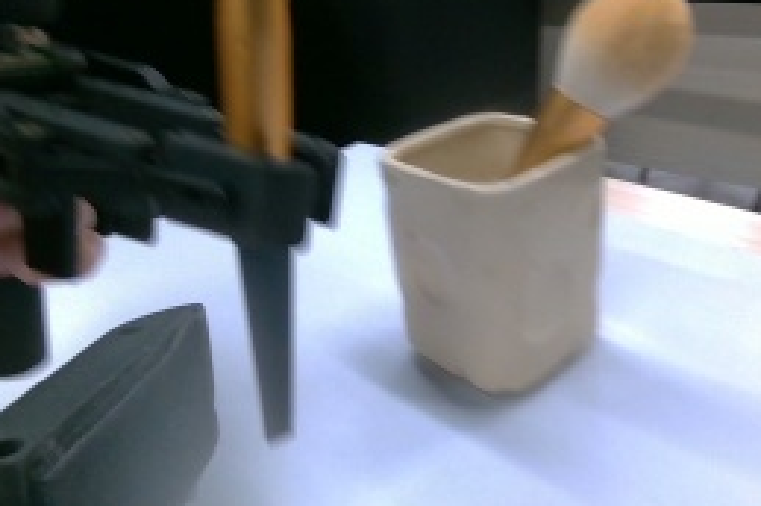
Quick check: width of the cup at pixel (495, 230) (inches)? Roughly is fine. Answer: Something like 4in.
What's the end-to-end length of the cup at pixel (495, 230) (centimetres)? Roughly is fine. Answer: It's 14cm long.
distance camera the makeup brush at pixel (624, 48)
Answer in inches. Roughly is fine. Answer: Somewhere near 9in.
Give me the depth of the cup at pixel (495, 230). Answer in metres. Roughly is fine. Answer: Depth: 0.25m.
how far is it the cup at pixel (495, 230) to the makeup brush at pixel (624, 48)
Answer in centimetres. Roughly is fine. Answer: Looks like 8cm.
